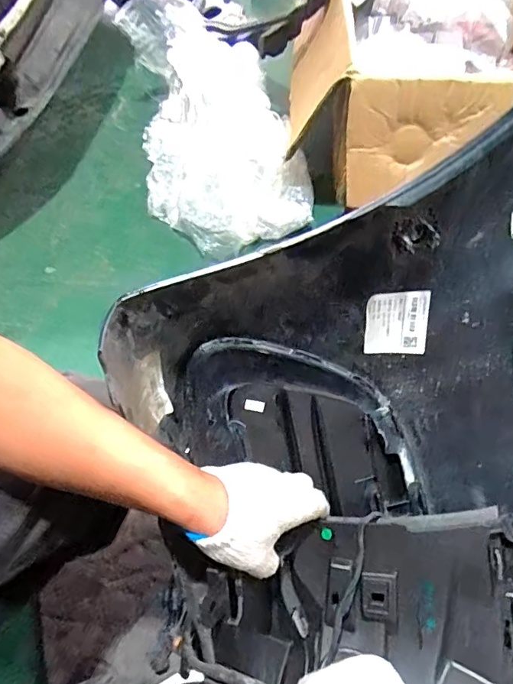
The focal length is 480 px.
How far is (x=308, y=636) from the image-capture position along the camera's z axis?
1.587ft

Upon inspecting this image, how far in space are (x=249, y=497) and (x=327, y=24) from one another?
1044mm

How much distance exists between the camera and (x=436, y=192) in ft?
1.522

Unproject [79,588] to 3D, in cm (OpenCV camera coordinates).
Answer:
(-26.2, 36.5, 70.4)

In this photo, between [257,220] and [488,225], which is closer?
[488,225]

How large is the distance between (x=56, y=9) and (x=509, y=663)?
4.784 ft

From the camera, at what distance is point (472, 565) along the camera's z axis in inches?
17.88

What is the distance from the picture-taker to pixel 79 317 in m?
1.004

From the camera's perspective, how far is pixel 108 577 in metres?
0.706

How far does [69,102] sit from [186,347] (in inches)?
44.06

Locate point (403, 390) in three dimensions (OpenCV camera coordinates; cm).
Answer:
(18.3, 6.1, 59.6)

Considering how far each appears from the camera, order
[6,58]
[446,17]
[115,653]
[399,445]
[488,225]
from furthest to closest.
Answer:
[446,17] → [6,58] → [115,653] → [399,445] → [488,225]

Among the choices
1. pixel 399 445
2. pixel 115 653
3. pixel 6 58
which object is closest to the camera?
pixel 399 445

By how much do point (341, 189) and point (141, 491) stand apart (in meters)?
0.821

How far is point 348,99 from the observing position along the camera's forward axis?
88.5 centimetres

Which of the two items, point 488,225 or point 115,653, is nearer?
point 488,225

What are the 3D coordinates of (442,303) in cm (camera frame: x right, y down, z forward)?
(21.0, -4.3, 54.2)

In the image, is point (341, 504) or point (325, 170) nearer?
point (341, 504)

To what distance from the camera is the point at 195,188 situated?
1.038m

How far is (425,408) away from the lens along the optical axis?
59.2cm

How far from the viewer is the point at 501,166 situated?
0.457m

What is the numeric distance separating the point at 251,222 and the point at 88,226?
1.297 feet

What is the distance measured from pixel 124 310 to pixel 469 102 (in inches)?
28.47
